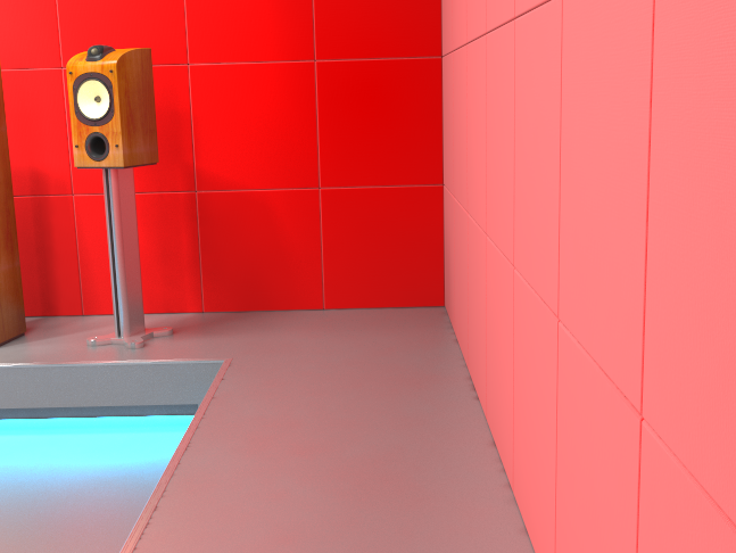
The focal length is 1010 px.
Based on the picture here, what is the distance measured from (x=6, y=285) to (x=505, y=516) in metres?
2.34

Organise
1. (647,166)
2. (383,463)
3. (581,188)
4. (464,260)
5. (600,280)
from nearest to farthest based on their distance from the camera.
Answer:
1. (647,166)
2. (600,280)
3. (581,188)
4. (383,463)
5. (464,260)

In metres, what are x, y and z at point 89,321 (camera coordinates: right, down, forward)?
(-1.13, 0.18, 4.06)

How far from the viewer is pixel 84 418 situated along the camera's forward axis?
11.9ft

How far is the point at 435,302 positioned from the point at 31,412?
1634 millimetres

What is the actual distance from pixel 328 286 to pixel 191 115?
0.87 m

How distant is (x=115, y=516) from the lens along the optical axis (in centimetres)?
274

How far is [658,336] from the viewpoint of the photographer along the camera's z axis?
1047mm

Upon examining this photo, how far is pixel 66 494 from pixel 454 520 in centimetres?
136

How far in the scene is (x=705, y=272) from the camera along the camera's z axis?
0.89 m

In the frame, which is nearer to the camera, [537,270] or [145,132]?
[537,270]

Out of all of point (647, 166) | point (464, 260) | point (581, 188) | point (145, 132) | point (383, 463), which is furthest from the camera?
point (145, 132)

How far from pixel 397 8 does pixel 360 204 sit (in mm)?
774

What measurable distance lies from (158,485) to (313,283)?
193 cm

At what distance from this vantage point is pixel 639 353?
112 centimetres

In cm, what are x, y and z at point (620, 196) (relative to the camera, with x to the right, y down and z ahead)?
(30, -9, 119)

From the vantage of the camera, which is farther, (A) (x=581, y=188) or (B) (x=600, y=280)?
(A) (x=581, y=188)

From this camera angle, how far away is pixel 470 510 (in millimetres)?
2111

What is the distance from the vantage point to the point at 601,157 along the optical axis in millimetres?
1290

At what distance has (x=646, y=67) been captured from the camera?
3.52ft

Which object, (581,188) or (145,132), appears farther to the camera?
(145,132)

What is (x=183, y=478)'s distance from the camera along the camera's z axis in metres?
2.33

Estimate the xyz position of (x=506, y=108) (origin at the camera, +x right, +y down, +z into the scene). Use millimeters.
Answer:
(295, -356, 2162)
